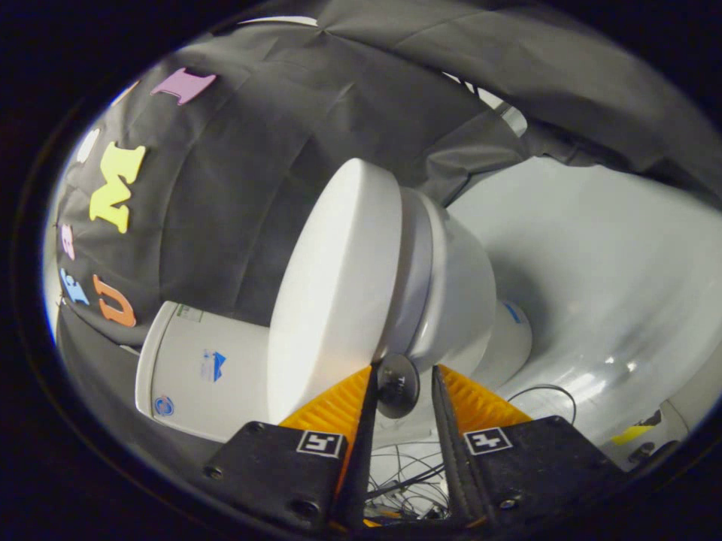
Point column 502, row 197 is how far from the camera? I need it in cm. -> The camera is 64.4 cm from point column 502, row 197.
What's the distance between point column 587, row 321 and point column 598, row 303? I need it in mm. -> Best guess: 48 mm.
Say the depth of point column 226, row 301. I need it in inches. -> The depth is 40.4 in.
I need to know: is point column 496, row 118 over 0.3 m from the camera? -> yes
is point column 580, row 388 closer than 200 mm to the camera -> no
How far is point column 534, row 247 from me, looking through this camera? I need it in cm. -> Depth: 48.3 cm.
